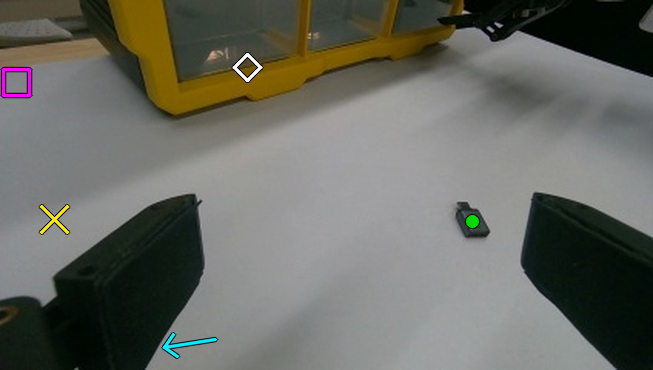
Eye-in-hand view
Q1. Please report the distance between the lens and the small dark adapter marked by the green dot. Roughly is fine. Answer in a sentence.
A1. It's roughly 21 cm from the lens.

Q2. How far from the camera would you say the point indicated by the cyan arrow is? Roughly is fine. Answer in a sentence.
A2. That's 14 cm.

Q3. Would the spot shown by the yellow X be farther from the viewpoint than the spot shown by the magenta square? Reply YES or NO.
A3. NO.

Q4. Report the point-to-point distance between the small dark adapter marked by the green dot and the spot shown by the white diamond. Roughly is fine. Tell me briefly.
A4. About 21 cm.

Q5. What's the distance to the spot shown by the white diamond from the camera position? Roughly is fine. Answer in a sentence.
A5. It's 27 cm away.

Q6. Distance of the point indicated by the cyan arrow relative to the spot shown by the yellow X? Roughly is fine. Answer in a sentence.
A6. It's about 10 cm.

